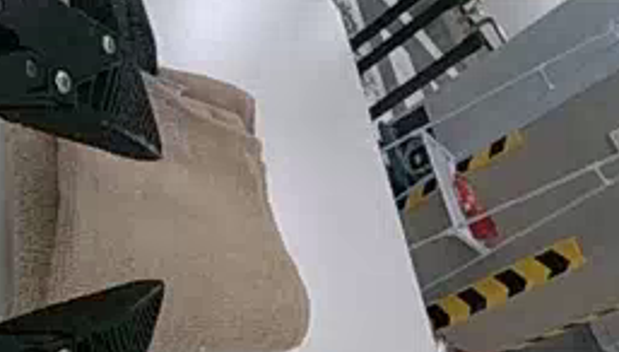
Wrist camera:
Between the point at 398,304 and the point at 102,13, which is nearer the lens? The point at 102,13 is in front.
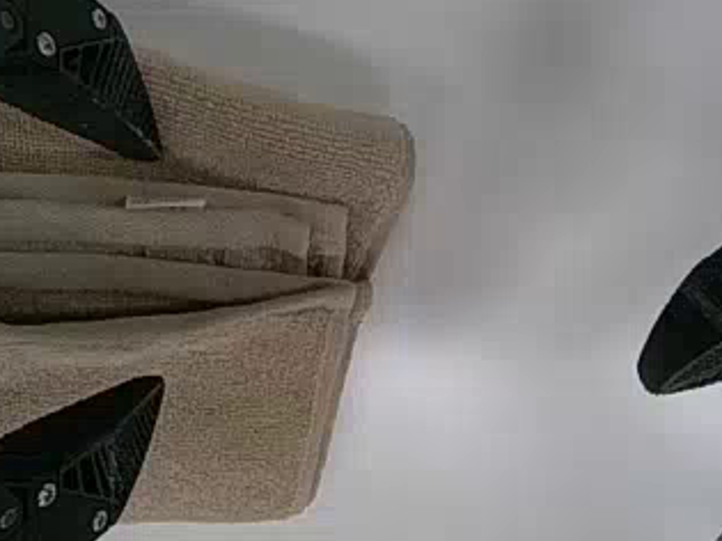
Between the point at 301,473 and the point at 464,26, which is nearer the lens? The point at 464,26 is in front.
